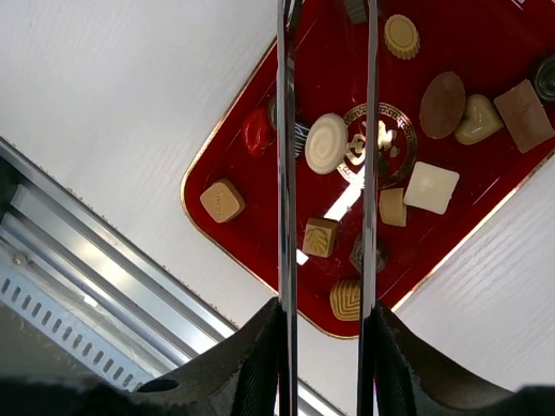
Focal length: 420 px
Would the horizontal pixel coordinate of the centre be larger than that of the cream square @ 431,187?
no
I want to add a text label beside the cream square on its side away from the gripper. Should it go to the left or right of the cream square?
right
Which way should the camera pan to bring the red tray @ 488,42 to the centre of the view, left or right?
right
If this photo were mirrored side-to-side, on which side of centre would the red tray @ 488,42 be: left or right?
left
